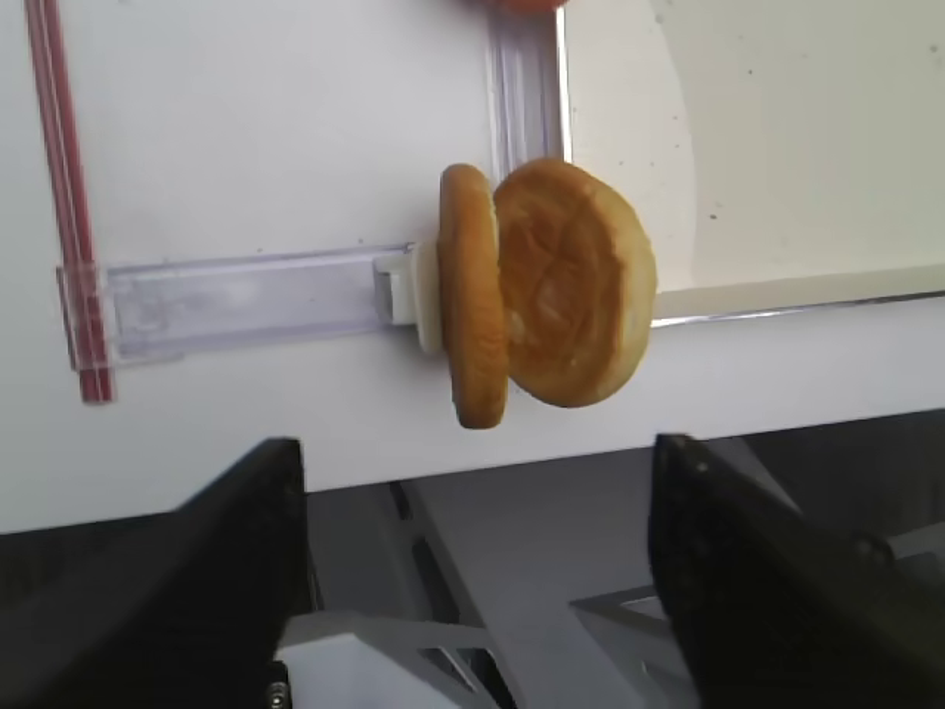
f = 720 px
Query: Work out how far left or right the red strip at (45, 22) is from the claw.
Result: 0.151 m to the left
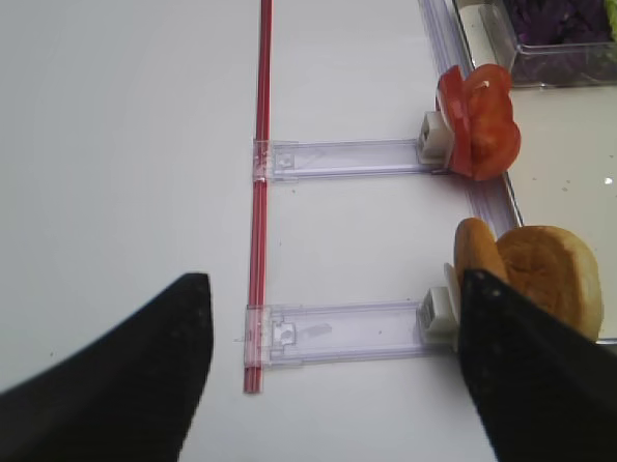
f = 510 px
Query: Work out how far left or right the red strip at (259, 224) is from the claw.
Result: 0.053 m to the left
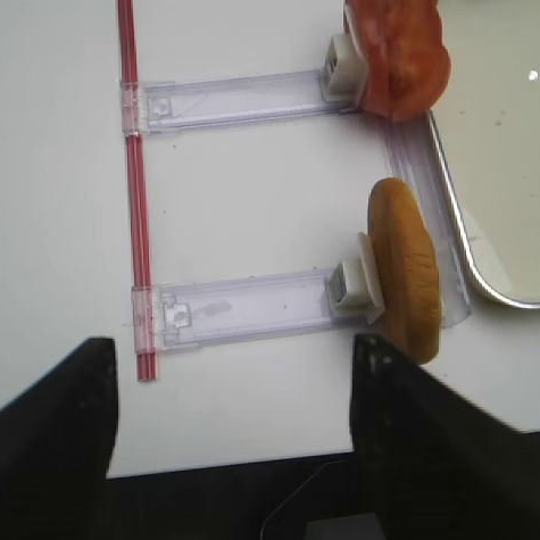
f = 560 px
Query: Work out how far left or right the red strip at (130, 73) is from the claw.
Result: 0.066 m to the left
